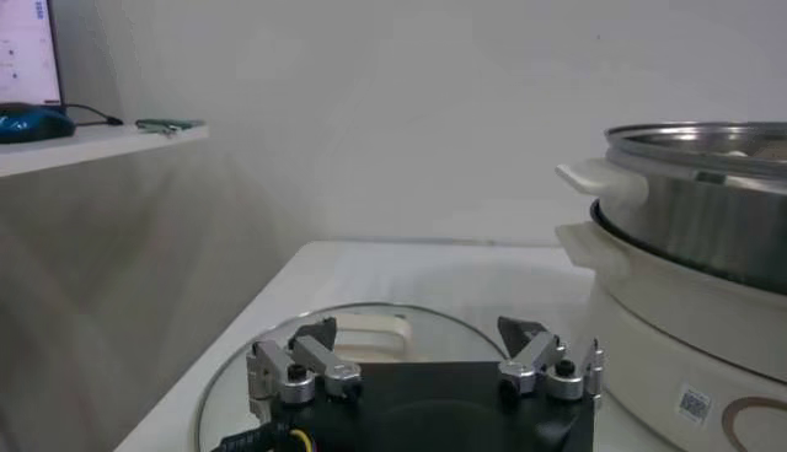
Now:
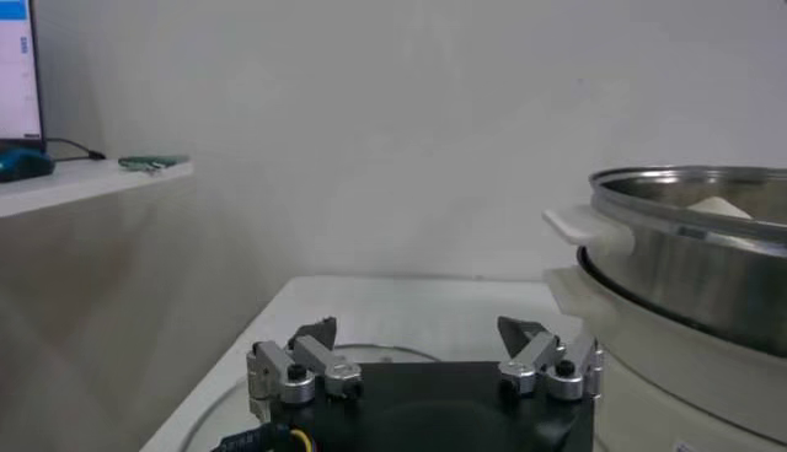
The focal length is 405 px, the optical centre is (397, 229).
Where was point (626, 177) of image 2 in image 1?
[644, 133]
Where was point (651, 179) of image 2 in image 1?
[669, 136]
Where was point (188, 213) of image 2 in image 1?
[204, 179]
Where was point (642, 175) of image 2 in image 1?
[661, 131]
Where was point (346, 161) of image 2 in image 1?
[359, 125]
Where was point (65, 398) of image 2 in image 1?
[95, 358]
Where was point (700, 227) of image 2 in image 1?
[720, 172]
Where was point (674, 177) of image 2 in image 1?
[694, 134]
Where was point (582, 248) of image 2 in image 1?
[595, 203]
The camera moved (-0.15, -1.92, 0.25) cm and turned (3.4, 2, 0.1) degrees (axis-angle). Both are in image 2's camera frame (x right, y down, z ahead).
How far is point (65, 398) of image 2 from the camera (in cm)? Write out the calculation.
Match in image 1: (95, 358)
Lens distortion: small
With the camera's turn undone = (95, 358) rotated by (-3.4, -2, -0.1) degrees = (66, 390)
Disparity in y = 390 - 398 = -8 px, too small to triangulate
Estimated depth ~ 87.2 cm
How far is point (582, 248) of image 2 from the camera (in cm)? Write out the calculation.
Match in image 1: (595, 203)
Lens distortion: small
With the camera's turn undone = (595, 203) rotated by (-3.4, -2, -0.1) degrees = (577, 227)
Disparity in y = 227 - 248 = -21 px
Pixels from centre = 227 - 229 = -2 px
Depth = (focal length * move down - pixels from centre * move ahead) / disparity = (405 * (-1.92) - (-2) * 0.25) / (-21) = (-777.6 - (-0.5)) / (-21) = -777.1 / (-21) = 37.0 cm
